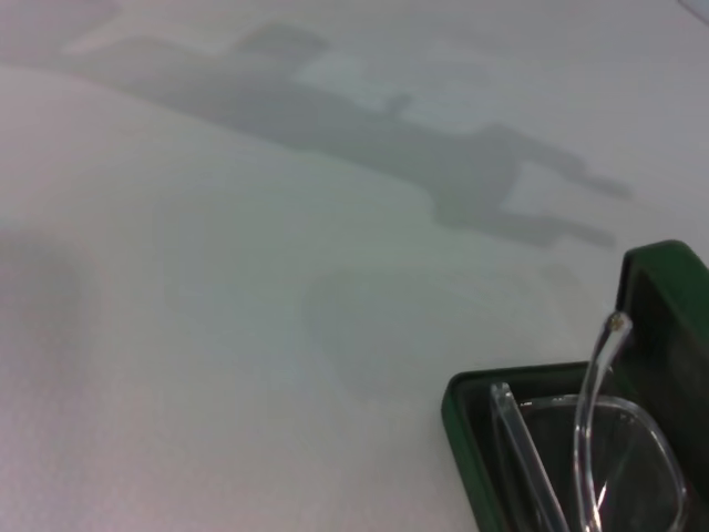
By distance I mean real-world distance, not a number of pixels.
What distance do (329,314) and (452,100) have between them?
0.202 metres

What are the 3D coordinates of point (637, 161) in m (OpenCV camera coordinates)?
(0.158, -0.061, 0.387)

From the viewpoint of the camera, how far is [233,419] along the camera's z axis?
0.746 feet

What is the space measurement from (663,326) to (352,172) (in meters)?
0.186

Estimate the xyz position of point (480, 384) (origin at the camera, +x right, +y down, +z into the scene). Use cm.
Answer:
(4.2, 4.1, 23.6)

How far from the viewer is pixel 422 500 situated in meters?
0.216

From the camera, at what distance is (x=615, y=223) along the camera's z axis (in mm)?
342

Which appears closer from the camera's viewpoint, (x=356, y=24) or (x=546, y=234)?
(x=546, y=234)

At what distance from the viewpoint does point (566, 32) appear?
20.07 inches

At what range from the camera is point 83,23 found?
42.1cm

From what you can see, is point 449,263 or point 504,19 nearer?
point 449,263

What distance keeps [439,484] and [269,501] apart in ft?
0.182

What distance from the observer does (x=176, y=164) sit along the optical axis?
0.329 meters

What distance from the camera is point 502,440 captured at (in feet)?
0.716

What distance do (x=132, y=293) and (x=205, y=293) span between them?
0.028 metres

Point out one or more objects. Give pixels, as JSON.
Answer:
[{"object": "glasses", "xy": [594, 466]}]

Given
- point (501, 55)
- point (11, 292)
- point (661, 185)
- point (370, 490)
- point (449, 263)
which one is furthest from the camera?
point (501, 55)

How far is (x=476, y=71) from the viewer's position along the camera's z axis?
1.468ft
